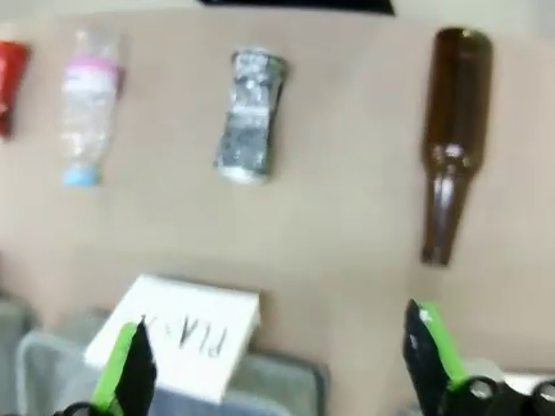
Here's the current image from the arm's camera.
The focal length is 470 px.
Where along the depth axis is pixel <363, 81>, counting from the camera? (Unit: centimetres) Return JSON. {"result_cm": 38.2}
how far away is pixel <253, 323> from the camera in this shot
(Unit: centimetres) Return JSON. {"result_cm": 33.9}
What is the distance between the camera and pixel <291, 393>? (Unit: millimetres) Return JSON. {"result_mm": 322}
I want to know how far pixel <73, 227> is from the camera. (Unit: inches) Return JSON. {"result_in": 17.8}
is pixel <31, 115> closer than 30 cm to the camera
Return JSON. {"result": false}
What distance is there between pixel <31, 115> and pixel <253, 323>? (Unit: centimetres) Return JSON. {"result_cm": 35.4}
